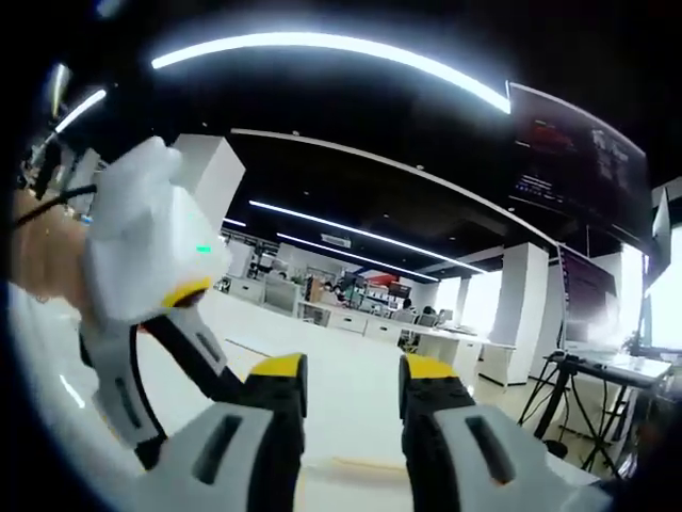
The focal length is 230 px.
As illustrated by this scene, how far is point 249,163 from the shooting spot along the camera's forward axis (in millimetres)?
3445

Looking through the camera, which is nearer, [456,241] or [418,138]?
[418,138]

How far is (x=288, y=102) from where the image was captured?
2.17m

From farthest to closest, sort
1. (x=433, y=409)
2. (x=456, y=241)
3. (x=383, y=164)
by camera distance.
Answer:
(x=456, y=241) → (x=383, y=164) → (x=433, y=409)

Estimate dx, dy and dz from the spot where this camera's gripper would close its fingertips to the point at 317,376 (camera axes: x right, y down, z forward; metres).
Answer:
(-0.085, 0.181, 0.277)

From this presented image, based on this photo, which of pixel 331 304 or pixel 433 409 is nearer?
pixel 433 409

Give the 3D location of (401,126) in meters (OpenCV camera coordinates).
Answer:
(0.558, -1.551, 2.266)

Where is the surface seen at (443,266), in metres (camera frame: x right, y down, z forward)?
(2.127, 0.175, 5.003)

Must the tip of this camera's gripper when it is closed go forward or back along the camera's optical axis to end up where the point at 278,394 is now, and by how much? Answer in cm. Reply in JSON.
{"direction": "back", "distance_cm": 5.6}

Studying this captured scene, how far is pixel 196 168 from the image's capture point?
2.47 m

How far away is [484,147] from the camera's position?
212.4 centimetres

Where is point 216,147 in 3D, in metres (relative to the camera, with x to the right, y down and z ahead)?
(-2.009, -1.630, 2.553)

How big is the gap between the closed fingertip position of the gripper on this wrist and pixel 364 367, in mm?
483

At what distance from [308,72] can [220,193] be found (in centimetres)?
236.0

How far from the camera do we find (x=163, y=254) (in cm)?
6.2

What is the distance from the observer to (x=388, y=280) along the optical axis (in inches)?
192.01

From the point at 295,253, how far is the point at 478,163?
3.90 m

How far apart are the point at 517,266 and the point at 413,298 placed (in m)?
2.40

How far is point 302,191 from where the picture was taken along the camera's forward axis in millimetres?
4063

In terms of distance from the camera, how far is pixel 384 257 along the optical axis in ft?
16.08

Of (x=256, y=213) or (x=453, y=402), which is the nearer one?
(x=453, y=402)

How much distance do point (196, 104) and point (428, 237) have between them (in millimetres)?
4975

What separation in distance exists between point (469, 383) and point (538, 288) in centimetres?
227.2

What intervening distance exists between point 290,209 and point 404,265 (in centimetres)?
279.3

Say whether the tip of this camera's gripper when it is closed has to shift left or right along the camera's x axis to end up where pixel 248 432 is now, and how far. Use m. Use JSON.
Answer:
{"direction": "left", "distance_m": 0.042}

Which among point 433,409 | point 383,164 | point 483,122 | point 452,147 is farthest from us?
point 383,164

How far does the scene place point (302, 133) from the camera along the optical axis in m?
2.48
